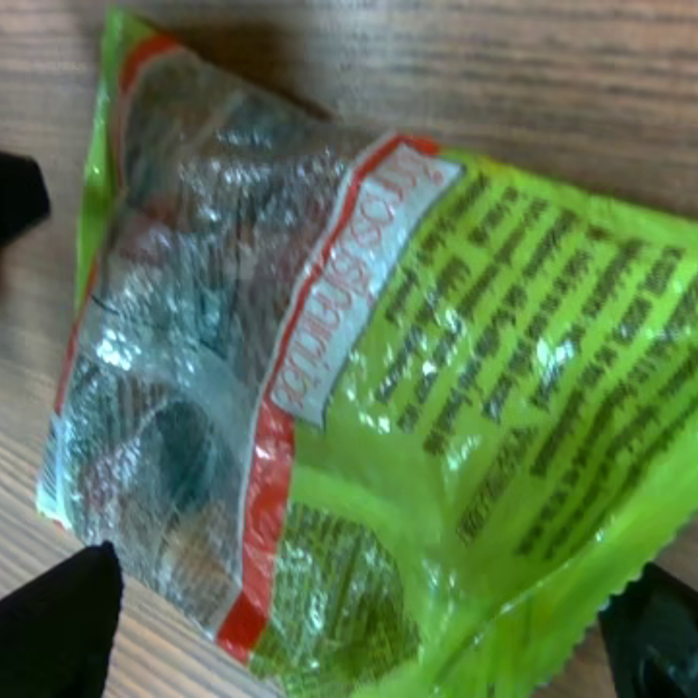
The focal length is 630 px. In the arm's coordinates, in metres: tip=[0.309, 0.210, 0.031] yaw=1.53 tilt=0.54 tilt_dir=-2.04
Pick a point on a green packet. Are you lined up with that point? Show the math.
Green packet: pixel (437, 369)
Going straight down, the gripper lands at: (382, 554)
Gap right in the picture ≈ 0.008 m
Gap up in the picture ≈ 0.031 m
Picture right, in the arm's axes = (cos(yaw), sin(yaw)) = (cos(1.53), sin(1.53)) = (0.041, 0.999)
Picture up, in the arm's axes = (-sin(yaw), cos(yaw)) = (-0.999, 0.041)
Move = gap right × picture right + gap up × picture up = 0.008 × (0.041, 0.999) + 0.031 × (-0.999, 0.041) = (-0.031, 0.009) m
New position = tip + move = (0.309, 0.210) + (-0.031, 0.009) = (0.278, 0.219) m
Distance to move = √((-0.031)² + 0.009²) = 0.032 m
Lined up (within 0.02 m)? 0.032 ≥ 0.02, so no
